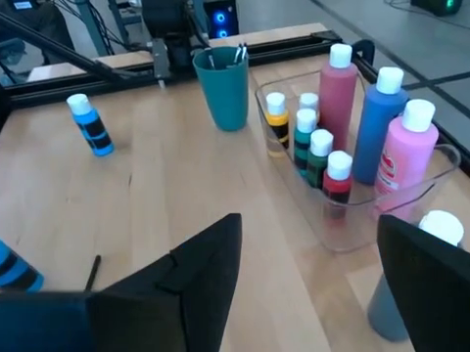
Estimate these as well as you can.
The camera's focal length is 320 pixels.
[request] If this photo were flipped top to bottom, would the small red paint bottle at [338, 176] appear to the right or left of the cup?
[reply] right
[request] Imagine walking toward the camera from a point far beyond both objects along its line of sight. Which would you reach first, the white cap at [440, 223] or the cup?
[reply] the cup
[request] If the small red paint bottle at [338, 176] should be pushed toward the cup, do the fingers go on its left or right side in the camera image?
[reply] right
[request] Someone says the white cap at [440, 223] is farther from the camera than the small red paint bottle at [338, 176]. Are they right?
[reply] no
